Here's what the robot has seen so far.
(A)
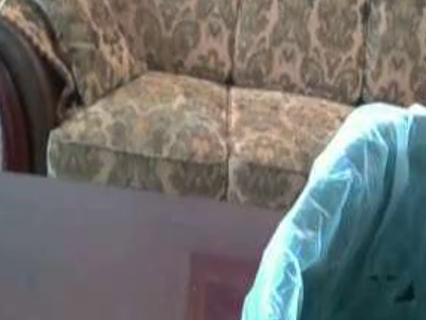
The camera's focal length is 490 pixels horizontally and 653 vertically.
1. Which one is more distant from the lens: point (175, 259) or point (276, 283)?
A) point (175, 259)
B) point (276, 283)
A)
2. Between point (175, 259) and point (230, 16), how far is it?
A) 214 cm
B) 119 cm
B)
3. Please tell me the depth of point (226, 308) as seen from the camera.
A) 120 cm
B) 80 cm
B)
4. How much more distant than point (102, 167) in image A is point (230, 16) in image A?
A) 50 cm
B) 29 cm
A)
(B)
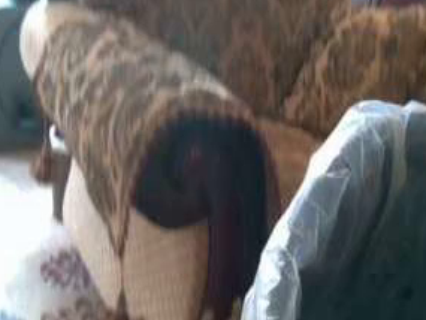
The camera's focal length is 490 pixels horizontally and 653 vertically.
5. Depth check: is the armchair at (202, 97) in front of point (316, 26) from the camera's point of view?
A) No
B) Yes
B)
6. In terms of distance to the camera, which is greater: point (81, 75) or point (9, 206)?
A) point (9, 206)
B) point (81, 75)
A)
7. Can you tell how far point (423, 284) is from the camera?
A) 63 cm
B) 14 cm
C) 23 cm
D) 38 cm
C)
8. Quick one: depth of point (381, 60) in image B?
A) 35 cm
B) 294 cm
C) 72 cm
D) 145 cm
D)
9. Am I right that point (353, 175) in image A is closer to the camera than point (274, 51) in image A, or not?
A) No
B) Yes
B)
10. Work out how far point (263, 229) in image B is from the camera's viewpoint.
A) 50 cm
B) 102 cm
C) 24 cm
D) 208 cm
B)
